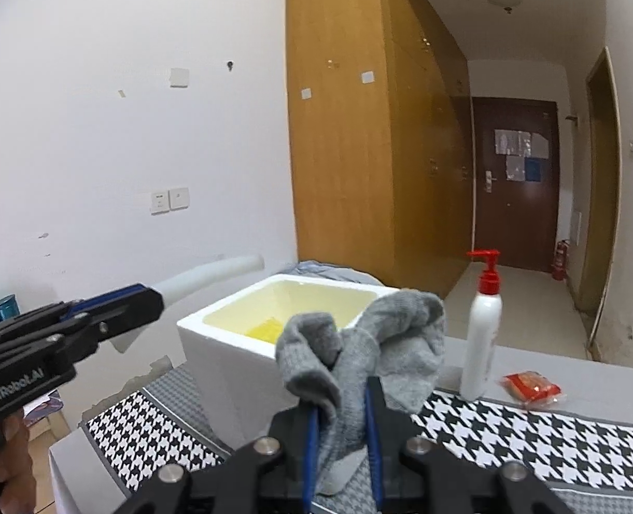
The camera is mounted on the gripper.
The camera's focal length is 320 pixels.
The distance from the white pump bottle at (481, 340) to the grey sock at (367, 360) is 28.7 cm.
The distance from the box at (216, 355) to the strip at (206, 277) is 11.1 cm.
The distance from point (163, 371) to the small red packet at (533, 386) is 128.8 cm.
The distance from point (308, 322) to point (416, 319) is 5.4 cm.
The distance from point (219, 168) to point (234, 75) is 47.4 cm.
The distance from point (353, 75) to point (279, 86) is 42.1 cm.
